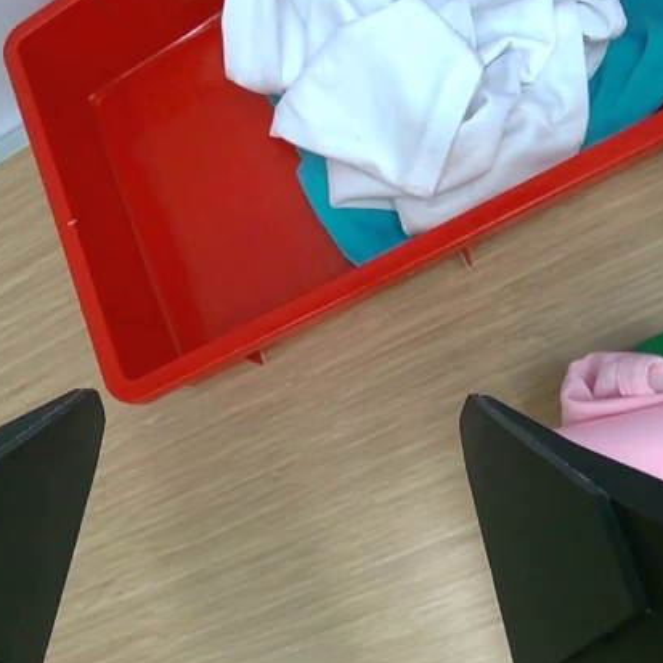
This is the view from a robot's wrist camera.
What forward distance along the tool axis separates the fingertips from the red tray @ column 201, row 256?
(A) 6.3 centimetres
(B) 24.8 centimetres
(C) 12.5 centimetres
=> (B)
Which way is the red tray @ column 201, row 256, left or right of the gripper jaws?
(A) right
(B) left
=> (B)
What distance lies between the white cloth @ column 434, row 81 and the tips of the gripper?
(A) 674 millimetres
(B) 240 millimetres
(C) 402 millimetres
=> (B)
